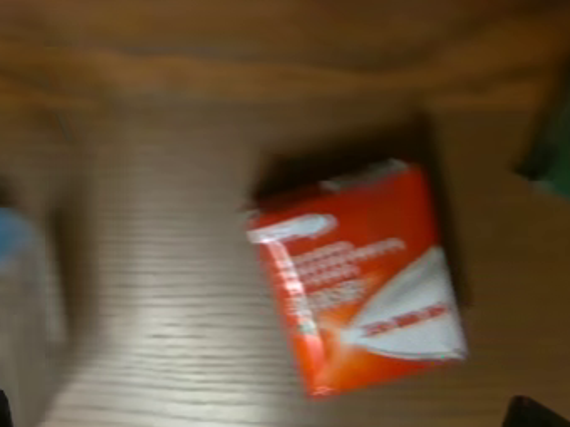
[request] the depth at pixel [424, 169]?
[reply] 23.8 cm
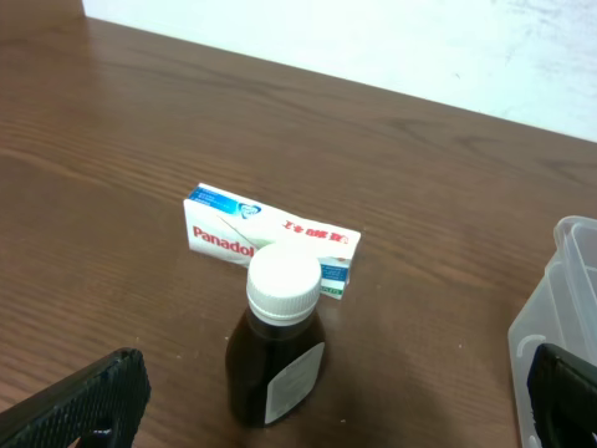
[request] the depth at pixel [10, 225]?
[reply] 32.4 cm
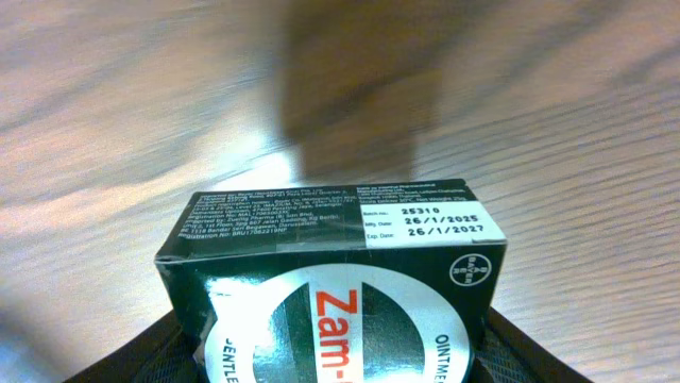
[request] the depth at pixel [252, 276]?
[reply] 6.5 cm
